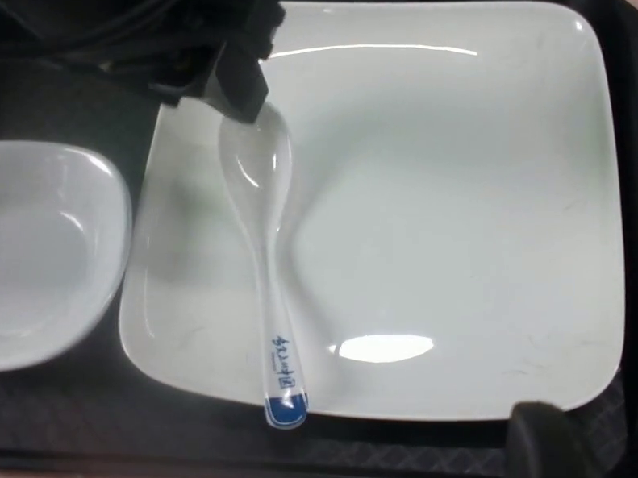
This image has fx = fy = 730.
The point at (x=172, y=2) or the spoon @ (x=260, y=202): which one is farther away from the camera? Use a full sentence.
In this photo, of the point at (x=172, y=2) and the spoon @ (x=260, y=202), the more distant one is the spoon @ (x=260, y=202).
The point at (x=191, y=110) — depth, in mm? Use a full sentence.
The estimated depth of the point at (x=191, y=110) from the camera is 404 millimetres.
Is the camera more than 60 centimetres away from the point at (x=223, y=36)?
no
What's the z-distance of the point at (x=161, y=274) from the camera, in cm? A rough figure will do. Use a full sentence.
Seen from the camera, the point at (x=161, y=274) lies at a depth of 37 centimetres.
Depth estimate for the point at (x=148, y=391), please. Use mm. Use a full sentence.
The point at (x=148, y=391) appears at a camera distance of 358 millimetres.
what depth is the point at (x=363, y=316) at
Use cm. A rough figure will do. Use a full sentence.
From where the picture was taken, the point at (x=363, y=316) is about 36 centimetres away.
